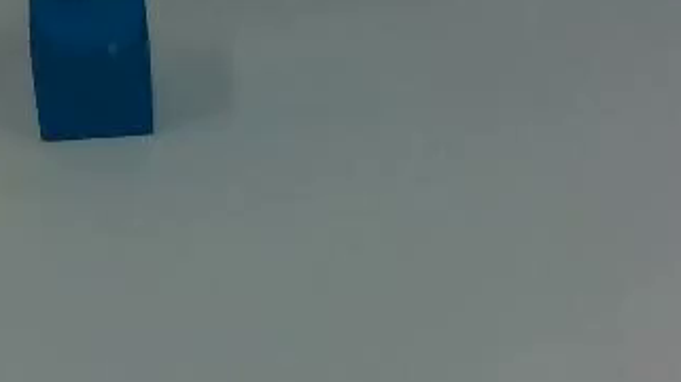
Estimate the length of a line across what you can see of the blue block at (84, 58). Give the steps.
Physical span ≈ 4.7 cm
Endpoints: (33, 62), (149, 55)
Apparent span = sqrt((149 - 33)^2 + (62 - 55)^2) = 116 px
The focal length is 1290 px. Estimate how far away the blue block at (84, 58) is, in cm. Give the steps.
Depth = focal length * physical span / apparent span = 1290 * 4.7 / 116 = 52.3 cm
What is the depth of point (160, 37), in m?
0.615
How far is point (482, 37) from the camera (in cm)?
61.7
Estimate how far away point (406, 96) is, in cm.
58.9
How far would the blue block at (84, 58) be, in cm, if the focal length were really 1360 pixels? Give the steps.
Depth = focal length * physical span / apparent span = 1360 * 4.7 / 116 = 55.1 cm
